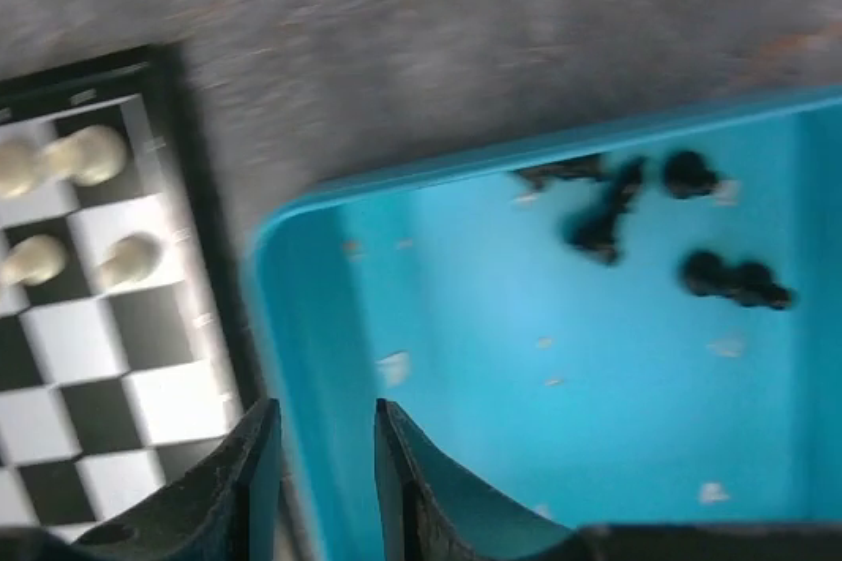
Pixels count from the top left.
> To line up sideways with the black-and-white checked chessboard at (49, 408), should the gripper move to the left or to the right?
left
> In the wrist camera image, does the blue tray at (605, 394) need to be moved right or left to be at the black-and-white checked chessboard at (49, 408)?
left
> Which way — left or right — should the gripper slide to avoid the black pawn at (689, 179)?
left
> To drag the blue tray at (605, 394) across to the black pawn, does it go up or down in the image?
up
> Up or down: where is the black-and-white checked chessboard at (49, 408) in the image relative to the black pawn?
down
